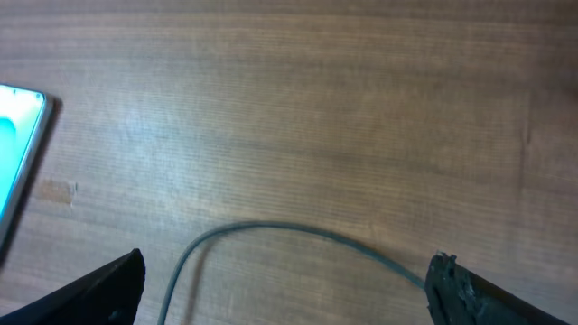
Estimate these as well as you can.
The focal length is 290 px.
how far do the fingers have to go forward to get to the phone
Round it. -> Approx. 15cm.
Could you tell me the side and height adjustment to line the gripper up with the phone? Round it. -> 20cm to the left, then 2cm up.
